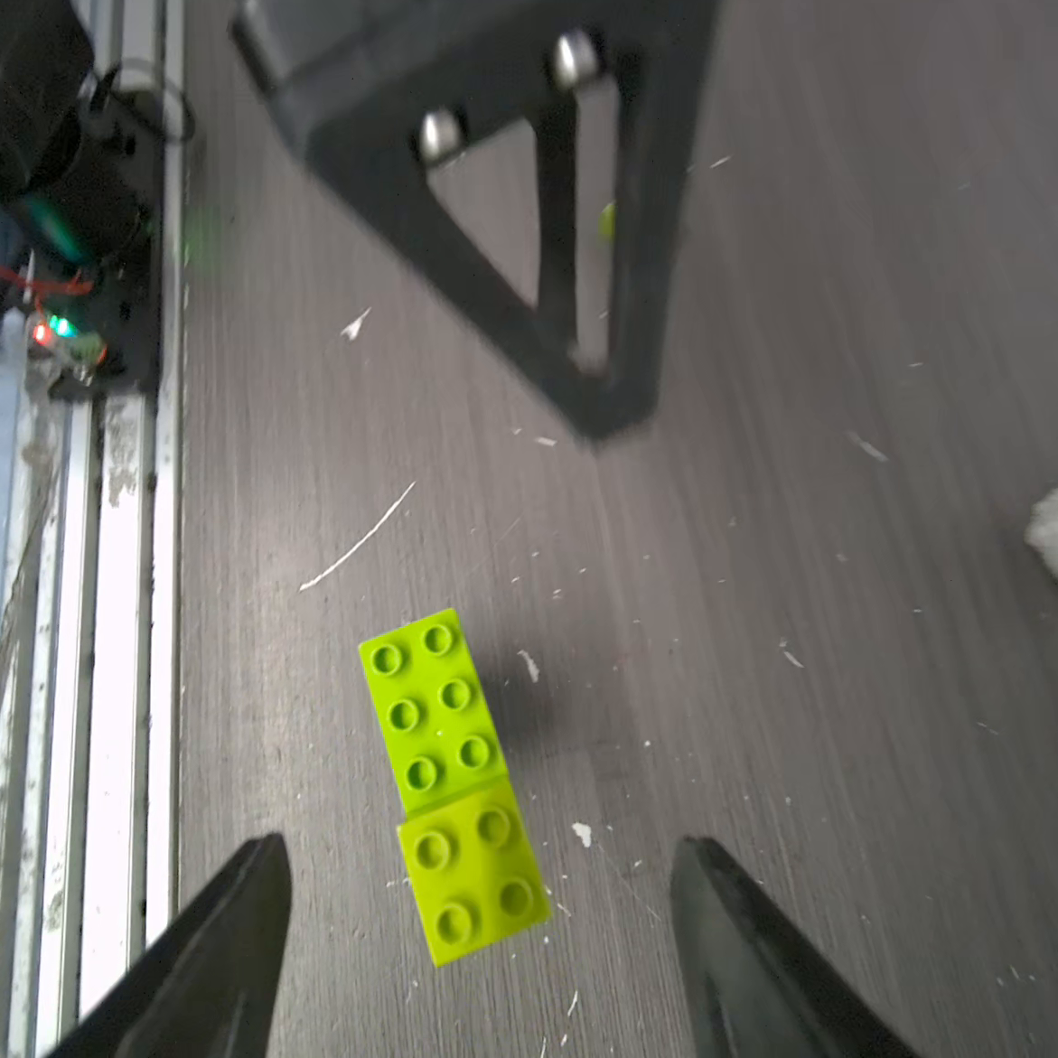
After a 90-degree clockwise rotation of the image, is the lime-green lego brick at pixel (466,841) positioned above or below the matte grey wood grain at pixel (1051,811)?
Above.
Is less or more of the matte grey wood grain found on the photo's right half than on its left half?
More.
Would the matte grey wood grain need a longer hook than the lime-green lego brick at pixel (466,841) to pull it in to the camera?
Yes.
